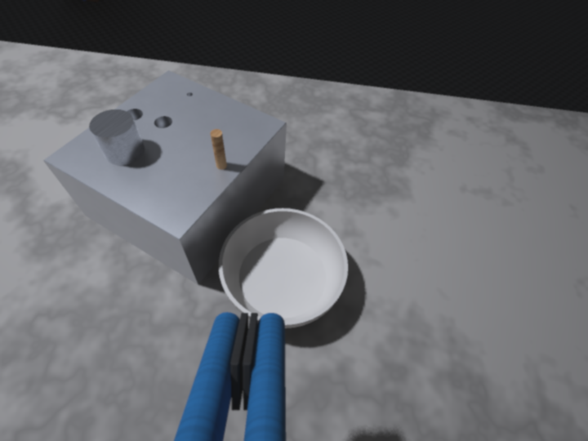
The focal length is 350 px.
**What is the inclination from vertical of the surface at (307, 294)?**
approx. 90°

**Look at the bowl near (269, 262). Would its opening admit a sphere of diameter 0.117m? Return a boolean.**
false

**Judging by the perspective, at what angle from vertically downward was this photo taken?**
approx. 34°

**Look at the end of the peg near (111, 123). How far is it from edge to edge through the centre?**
approx. 0.025m

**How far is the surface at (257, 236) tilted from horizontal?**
approx. 53°

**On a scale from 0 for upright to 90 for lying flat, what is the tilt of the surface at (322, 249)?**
approx. 37°

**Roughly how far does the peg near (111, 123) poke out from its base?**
approx. 0.023m

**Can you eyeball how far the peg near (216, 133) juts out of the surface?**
approx. 0.028m

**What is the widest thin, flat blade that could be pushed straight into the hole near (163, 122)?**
approx. 0.012m

